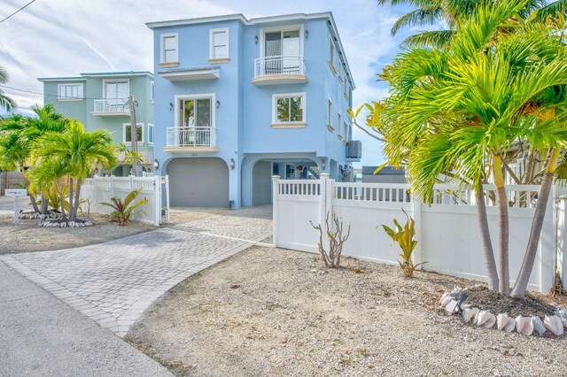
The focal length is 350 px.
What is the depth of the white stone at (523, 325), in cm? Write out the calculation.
Edges: (524, 316), (524, 335)
True span: about 18.6 cm
Span in the image = 335 - 316 = 19 px
Distance = focal length * true span / span in the image = 350 * 18.6 / 19 = 342.6 cm
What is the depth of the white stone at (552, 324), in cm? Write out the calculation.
Edges: (544, 317), (563, 332)
True span: about 25.0 cm
Span in the image = sqrt((563 - 544)^2 + (332 - 317)^2) = 24 px
Distance = focal length * true span / span in the image = 350 * 25.0 / 24 = 364.6 cm
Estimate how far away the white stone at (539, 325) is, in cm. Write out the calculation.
Edges: (533, 315), (542, 335)
True span: about 22.1 cm
Span in the image = sqrt((542 - 533)^2 + (335 - 315)^2) = 22 px
Distance = focal length * true span / span in the image = 350 * 22.1 / 22 = 351.6 cm
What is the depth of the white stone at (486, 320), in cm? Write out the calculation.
Edges: (475, 320), (495, 320)
True span: about 22.0 cm
Span in the image = 495 - 475 = 20 px
Distance = focal length * true span / span in the image = 350 * 22.0 / 20 = 385.0 cm
